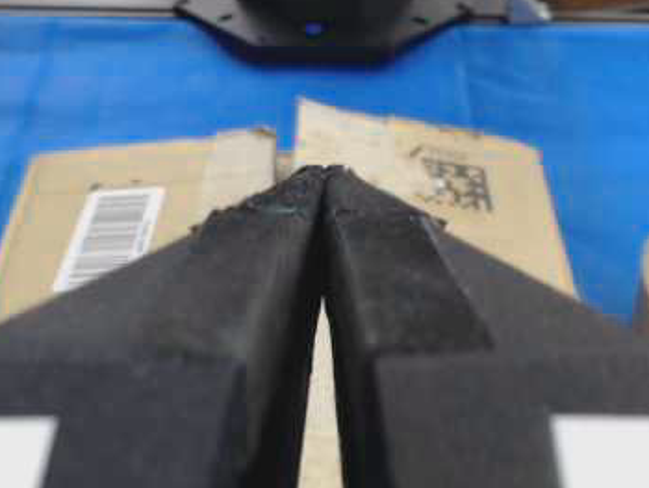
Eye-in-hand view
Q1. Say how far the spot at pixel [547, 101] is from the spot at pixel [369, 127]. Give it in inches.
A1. It's about 10.0 in.

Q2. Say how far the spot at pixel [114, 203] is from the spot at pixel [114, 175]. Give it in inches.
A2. It's about 0.7 in.

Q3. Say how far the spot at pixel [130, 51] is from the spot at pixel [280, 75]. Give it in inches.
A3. It's about 3.9 in.

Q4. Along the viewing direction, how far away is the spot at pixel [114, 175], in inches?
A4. Roughly 18.1 in from the viewpoint.

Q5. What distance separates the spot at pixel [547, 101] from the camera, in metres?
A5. Approximately 0.706 m.

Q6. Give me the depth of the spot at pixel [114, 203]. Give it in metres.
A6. Estimated at 0.444 m.

